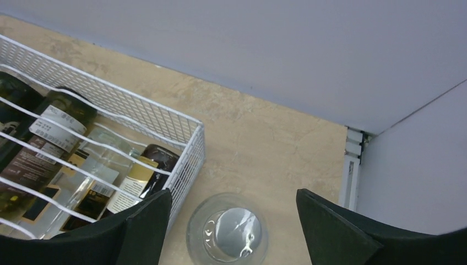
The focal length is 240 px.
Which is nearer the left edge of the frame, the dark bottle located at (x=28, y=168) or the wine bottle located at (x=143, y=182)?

The dark bottle

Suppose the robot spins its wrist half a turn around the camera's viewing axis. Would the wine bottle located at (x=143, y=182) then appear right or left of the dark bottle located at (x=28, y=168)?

Left

